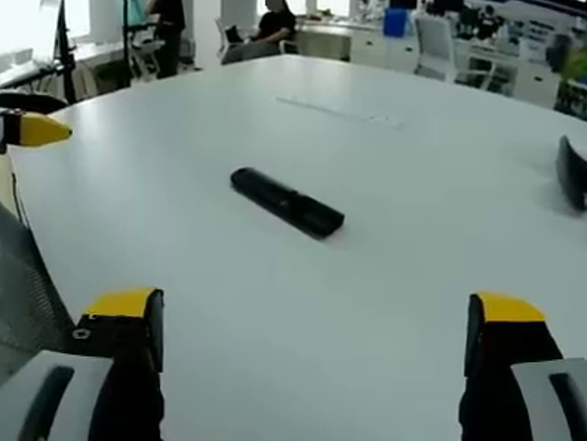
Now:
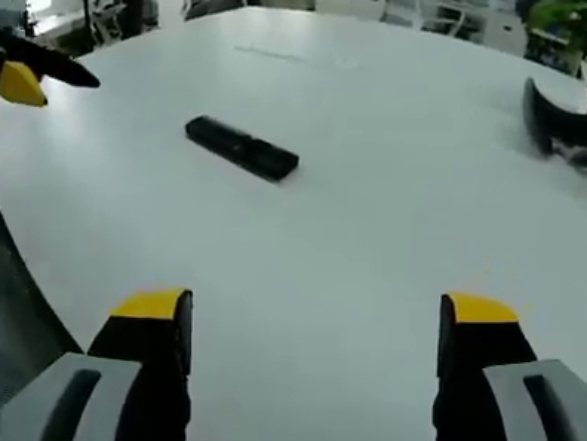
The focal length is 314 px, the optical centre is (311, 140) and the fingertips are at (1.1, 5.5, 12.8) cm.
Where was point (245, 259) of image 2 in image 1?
[290, 313]
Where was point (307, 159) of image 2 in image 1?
[352, 218]
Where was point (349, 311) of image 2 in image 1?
[389, 363]
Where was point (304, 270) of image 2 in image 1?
[349, 326]
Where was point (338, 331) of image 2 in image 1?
[378, 382]
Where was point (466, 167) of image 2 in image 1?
[503, 226]
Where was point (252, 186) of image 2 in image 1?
[299, 242]
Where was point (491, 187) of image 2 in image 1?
[527, 246]
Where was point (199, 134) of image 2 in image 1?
[245, 186]
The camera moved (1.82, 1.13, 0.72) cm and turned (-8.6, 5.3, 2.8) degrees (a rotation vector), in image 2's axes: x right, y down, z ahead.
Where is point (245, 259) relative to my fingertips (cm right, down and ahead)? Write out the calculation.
In image 1: (290, 313)
Lens distortion: too large to triangulate
Estimated depth ≈ 21.6 cm
Right of the camera ≈ -4.9 cm
Down from the camera ≈ 8.7 cm
Offset = (right, down, depth) − fingertips = (-4.9, 8.7, 21.6) − (1.1, 5.5, 12.8) = (-6.0, 3.2, 8.8) cm
Between the fingers? no
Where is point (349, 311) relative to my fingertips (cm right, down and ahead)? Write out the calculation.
In image 1: (389, 363)
Lens distortion: too large to triangulate
Estimated depth ≈ 18.3 cm
Right of the camera ≈ 2.5 cm
Down from the camera ≈ 11.1 cm
Offset = (right, down, depth) − fingertips = (2.5, 11.1, 18.3) − (1.1, 5.5, 12.8) = (1.4, 5.6, 5.5) cm
Between the fingers? no
